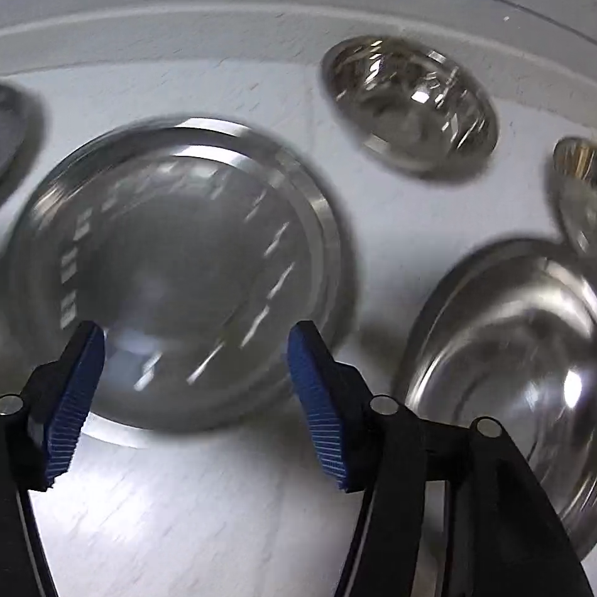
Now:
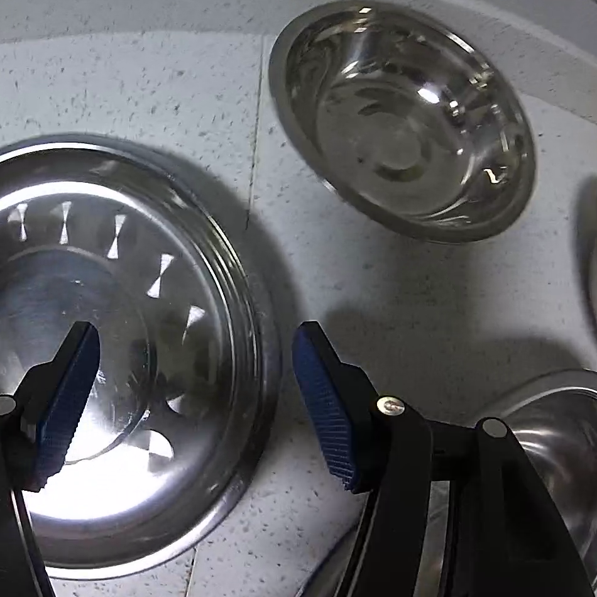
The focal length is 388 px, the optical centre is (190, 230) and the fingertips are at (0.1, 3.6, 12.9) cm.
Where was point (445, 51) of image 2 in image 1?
[428, 65]
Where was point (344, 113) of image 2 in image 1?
[368, 111]
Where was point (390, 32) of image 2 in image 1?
[393, 57]
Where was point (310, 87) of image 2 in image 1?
[345, 91]
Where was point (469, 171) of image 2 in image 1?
[452, 140]
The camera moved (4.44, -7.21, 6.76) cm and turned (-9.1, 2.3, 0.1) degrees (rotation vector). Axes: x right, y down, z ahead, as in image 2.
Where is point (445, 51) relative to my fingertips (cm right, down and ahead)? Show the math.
Match in image 1: (428, 65)
Lens distortion: too large to triangulate
Estimated depth ≈ 15.9 cm
Right of the camera ≈ 13.8 cm
Down from the camera ≈ -9.7 cm
From the fingertips = (right, down, depth) − fingertips = (13.8, -9.7, 15.9) − (0.1, 3.6, 12.9) = (13.7, -13.3, 3.0) cm
Between the fingers? no
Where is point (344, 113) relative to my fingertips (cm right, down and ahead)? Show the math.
Match in image 1: (368, 111)
Lens distortion: too large to triangulate
Estimated depth ≈ 18.0 cm
Right of the camera ≈ 7.8 cm
Down from the camera ≈ -6.0 cm
From the fingertips = (right, down, depth) − fingertips = (7.8, -6.0, 18.0) − (0.1, 3.6, 12.9) = (7.7, -9.6, 5.1) cm
Between the fingers? no
